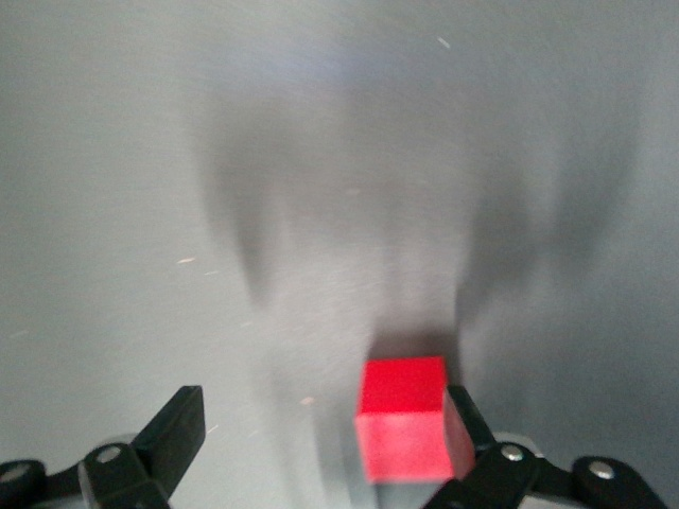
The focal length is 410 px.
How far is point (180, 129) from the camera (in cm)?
15.5
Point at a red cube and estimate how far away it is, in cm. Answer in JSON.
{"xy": [399, 414], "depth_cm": 14.8}
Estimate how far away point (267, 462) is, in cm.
20.8
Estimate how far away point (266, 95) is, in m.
0.148
